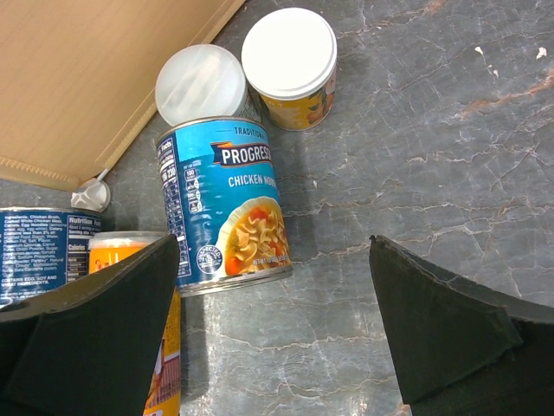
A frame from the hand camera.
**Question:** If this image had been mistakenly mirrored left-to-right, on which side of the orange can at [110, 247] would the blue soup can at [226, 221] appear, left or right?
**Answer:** Left.

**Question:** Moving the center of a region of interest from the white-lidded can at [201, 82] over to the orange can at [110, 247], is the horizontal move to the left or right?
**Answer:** Left.

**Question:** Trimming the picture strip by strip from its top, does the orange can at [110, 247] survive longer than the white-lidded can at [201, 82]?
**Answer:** Yes.

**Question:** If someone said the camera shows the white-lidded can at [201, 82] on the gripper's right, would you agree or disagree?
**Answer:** Disagree.

